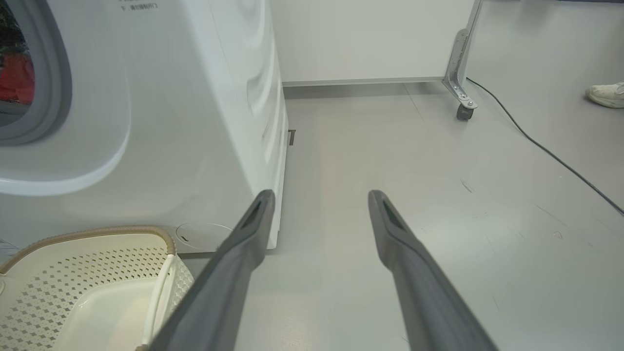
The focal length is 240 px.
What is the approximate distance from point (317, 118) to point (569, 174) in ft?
2.36

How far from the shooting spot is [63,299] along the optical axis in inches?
15.74

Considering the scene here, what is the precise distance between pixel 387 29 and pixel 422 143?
36.0 centimetres

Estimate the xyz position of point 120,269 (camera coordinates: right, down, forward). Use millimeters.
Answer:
(-351, 142, 426)

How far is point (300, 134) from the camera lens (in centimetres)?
78.0

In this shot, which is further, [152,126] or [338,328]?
[338,328]

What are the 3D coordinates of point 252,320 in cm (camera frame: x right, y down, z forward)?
(-10.2, 21.7, 40.2)

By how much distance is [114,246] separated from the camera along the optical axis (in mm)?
386

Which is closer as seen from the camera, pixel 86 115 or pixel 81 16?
pixel 81 16

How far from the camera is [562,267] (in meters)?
0.42

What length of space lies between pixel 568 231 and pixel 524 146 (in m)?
0.29

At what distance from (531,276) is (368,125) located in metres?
0.57

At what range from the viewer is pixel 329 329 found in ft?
1.25

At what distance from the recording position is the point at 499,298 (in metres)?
0.39

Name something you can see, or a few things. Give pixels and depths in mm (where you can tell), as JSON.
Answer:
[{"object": "washing machine", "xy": [194, 122], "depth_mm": 251}, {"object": "grey rubber ring", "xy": [53, 73]}]

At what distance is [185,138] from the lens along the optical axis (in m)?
0.27

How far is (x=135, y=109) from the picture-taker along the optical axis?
23.7 centimetres
